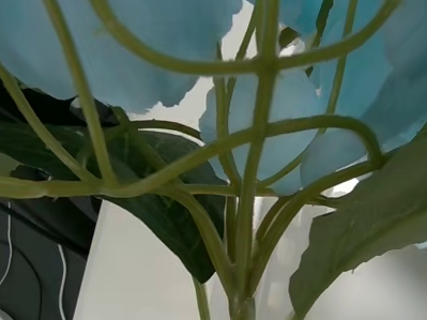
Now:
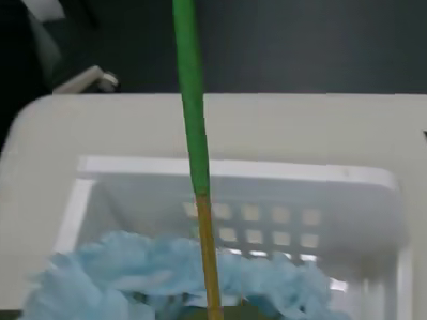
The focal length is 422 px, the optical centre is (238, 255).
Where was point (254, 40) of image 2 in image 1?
out of view
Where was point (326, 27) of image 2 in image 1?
out of view
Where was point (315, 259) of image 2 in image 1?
out of view
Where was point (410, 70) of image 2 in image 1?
out of view
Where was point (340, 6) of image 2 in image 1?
out of view
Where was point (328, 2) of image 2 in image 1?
out of view
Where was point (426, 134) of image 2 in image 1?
out of view
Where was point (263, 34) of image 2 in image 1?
out of view
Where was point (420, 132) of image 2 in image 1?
out of view
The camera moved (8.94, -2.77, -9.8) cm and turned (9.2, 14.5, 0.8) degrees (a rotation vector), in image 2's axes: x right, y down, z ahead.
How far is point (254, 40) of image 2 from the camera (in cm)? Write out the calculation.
In image 1: out of view, so can't triangulate
Estimated depth ≈ 155.7 cm
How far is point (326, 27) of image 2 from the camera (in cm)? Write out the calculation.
In image 1: out of view, so can't triangulate
Estimated depth ≈ 153.6 cm
